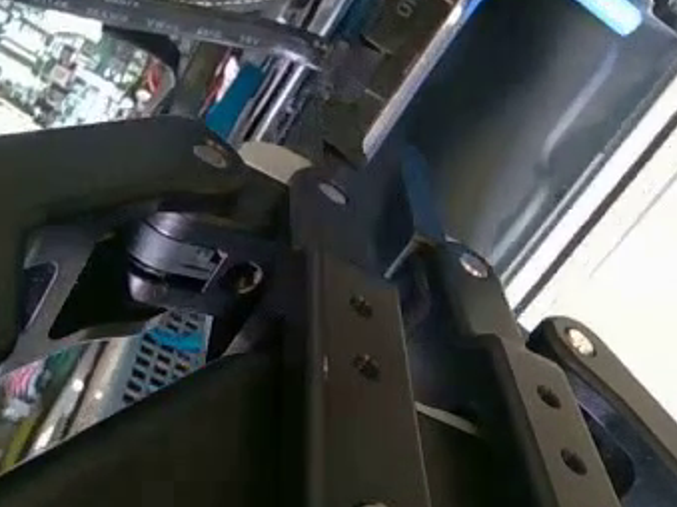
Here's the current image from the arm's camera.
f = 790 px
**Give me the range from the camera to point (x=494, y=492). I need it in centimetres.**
About 8.5 cm.

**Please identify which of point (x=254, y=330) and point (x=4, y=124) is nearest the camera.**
Point (x=254, y=330).

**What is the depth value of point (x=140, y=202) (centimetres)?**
About 9.5 cm.

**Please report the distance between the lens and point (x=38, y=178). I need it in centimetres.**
About 8.7 cm.

